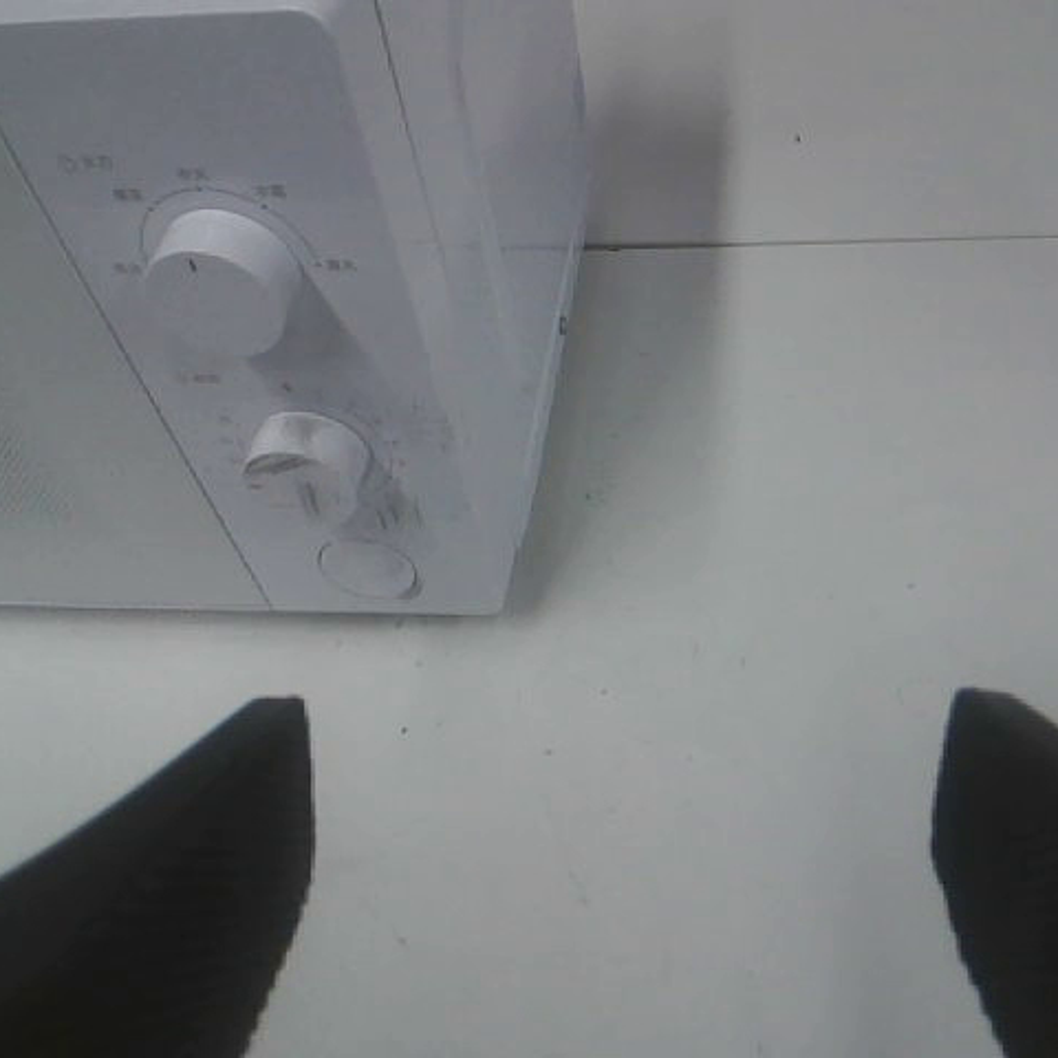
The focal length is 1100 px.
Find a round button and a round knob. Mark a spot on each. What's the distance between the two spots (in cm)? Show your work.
Round button: pixel (369, 571), depth ≈ 40.4 cm
Round knob: pixel (221, 276), depth ≈ 28.3 cm
Offset across the image ≈ 8.6 cm
Depth offset = 40.4 - 28.3 = 12.1 cm
Total distance = sqrt(offset across the image^2 + depth offset^2) = sqrt(8.6^2 + 12.1^2) = 14.8 cm
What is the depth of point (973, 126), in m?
0.639
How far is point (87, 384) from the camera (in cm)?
34.4
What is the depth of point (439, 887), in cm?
37.1
